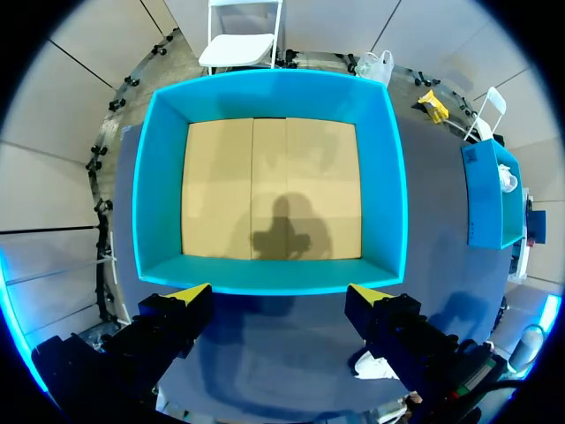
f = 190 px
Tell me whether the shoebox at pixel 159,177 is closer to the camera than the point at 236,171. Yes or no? yes
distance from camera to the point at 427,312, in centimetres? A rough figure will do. 35 cm
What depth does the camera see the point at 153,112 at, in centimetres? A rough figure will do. 21 cm
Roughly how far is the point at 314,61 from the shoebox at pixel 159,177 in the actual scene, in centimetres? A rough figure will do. 158 cm
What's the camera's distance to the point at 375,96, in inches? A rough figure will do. 9 in
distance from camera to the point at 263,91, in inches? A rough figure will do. 10 in
